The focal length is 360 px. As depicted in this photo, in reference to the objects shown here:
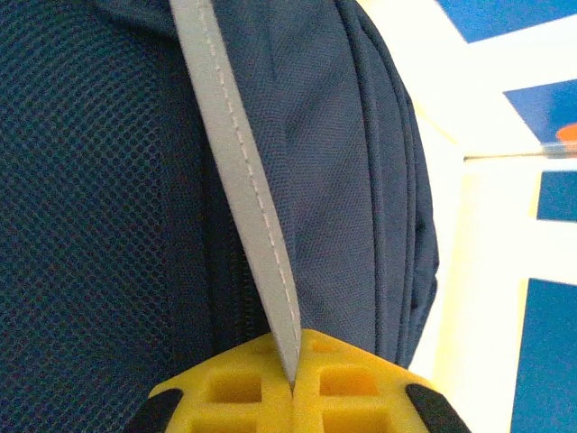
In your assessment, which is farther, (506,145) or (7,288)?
(506,145)

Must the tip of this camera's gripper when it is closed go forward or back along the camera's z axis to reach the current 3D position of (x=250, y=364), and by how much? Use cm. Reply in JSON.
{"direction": "back", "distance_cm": 2.1}

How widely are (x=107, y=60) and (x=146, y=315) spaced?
0.063 meters

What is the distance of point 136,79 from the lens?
8.7 centimetres

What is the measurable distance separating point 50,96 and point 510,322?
0.806 m

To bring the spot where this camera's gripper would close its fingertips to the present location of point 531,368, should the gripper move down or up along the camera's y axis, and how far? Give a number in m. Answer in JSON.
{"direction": "down", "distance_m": 0.246}

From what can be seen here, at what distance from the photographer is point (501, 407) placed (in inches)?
26.22

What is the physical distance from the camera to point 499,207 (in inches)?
28.70

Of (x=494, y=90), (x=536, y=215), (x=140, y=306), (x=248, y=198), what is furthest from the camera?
(x=536, y=215)

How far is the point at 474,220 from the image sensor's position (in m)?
0.758

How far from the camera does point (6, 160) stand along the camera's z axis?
0.256ft

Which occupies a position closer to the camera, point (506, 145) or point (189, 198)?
point (189, 198)

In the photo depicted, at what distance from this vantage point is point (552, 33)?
0.365 m

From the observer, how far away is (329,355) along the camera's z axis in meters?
0.075

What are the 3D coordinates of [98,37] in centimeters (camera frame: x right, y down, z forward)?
(-4.6, -4.3, 8.5)

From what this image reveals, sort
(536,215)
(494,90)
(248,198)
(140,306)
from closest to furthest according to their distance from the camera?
(248,198), (140,306), (494,90), (536,215)

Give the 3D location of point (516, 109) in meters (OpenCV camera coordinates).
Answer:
(0.347, -0.163, 0.537)

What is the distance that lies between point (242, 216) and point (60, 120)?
5.1cm

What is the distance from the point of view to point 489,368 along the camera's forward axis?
27.25 inches

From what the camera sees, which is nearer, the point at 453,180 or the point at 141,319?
the point at 141,319

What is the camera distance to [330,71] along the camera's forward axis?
12.6cm

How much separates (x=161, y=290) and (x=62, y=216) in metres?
0.029

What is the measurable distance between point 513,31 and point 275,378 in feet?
1.466

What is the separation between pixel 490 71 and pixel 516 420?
0.617 meters

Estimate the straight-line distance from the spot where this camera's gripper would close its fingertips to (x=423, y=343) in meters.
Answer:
0.656

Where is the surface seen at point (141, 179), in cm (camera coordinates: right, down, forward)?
(-3.6, -0.9, 8.6)

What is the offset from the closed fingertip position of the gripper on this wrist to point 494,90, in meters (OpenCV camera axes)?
(0.287, -0.211, 0.401)
